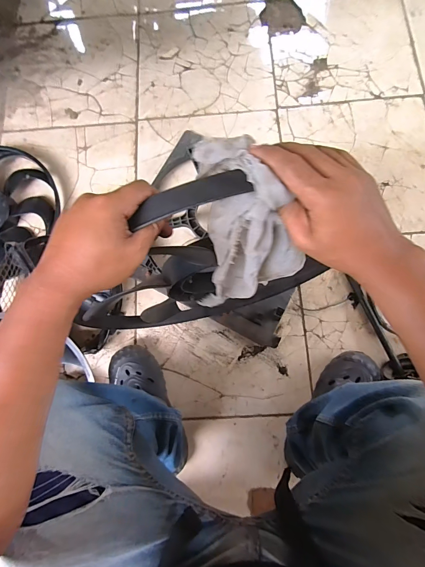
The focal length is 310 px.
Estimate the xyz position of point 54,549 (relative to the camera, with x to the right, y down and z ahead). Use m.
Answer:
(-0.137, 0.231, 0.269)

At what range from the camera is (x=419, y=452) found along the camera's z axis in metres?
0.289

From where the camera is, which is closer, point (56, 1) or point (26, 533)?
point (26, 533)

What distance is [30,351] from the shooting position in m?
0.239

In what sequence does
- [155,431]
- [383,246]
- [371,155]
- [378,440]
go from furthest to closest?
[371,155], [155,431], [378,440], [383,246]

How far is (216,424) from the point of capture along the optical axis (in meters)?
0.693

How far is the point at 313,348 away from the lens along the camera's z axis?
72.1 centimetres

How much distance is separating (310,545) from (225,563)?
0.089 meters

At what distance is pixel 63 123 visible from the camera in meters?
0.880

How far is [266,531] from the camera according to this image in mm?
355

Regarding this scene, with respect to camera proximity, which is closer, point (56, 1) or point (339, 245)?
point (339, 245)

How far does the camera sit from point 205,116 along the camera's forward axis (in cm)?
86.4

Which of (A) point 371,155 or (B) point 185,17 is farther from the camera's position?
(B) point 185,17

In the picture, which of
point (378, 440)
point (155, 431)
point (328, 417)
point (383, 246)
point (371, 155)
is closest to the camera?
point (383, 246)

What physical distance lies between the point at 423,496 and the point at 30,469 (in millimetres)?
335

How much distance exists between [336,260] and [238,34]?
942 millimetres

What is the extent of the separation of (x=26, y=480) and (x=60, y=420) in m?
0.056

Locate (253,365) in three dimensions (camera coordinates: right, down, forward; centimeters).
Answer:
(9.5, 19.0, 72.0)

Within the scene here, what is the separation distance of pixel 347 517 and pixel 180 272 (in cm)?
33.3

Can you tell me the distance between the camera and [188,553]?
1.065 feet

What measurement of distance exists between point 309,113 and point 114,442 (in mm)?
898

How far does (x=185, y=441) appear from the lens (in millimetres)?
670

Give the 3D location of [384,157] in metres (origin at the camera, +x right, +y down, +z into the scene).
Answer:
(0.445, -0.326, 0.801)
